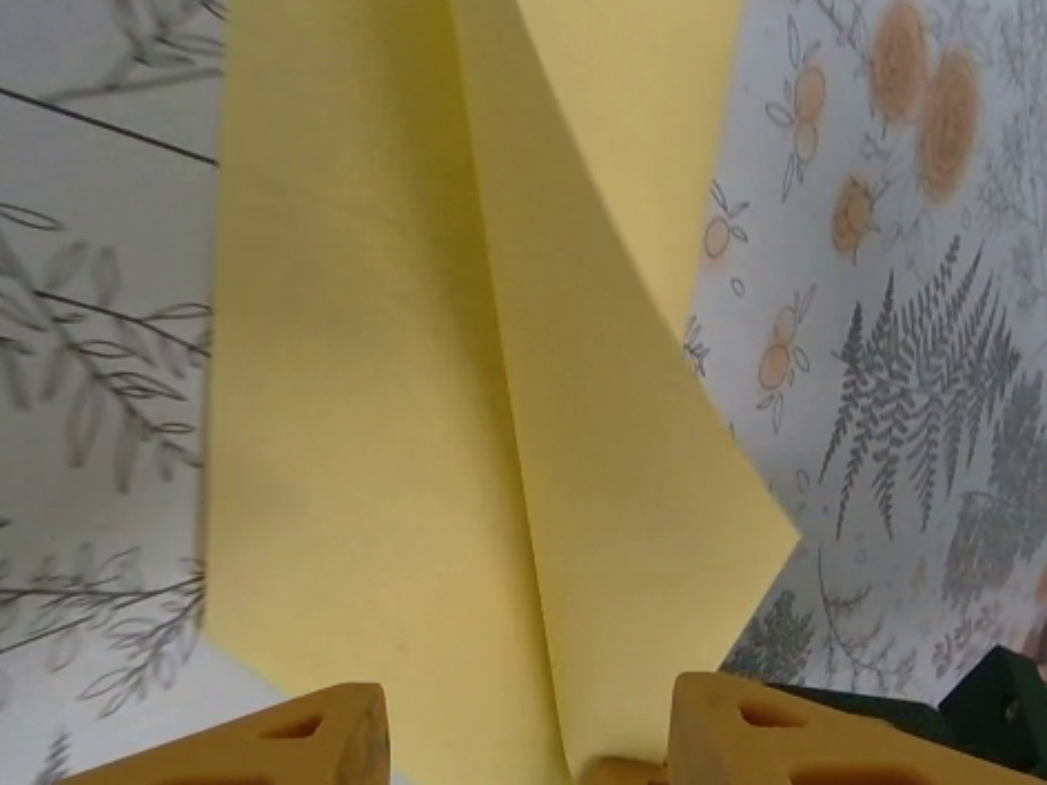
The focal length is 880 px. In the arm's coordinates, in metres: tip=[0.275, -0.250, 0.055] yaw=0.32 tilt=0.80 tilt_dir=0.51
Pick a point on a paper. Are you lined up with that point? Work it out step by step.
Paper: at (489, 506)
Where the gripper would land, going straight down: (302, 576)
Gap right in the picture ≈ 0.034 m
Gap up in the picture ≈ -0.001 m
Picture right, in the arm's axes = (cos(yaw), sin(yaw)) = (cos(0.32), sin(0.32)) = (0.949, 0.315)
Picture up, in the arm's axes = (-sin(yaw), cos(yaw)) = (-0.315, 0.949)
Move = gap right · picture right + gap up · picture up = 0.034 · (0.949, 0.315) + (-0.001) · (-0.315, 0.949) = (0.033, 0.010) m
Goal = tip + move = (0.275, -0.250) + (0.033, 0.010) = (0.308, -0.240) m
Distance to move = √(0.033² + 0.010²) = 0.034 m
Lined up (within 0.02 m)? 0.034 ≥ 0.02, so no
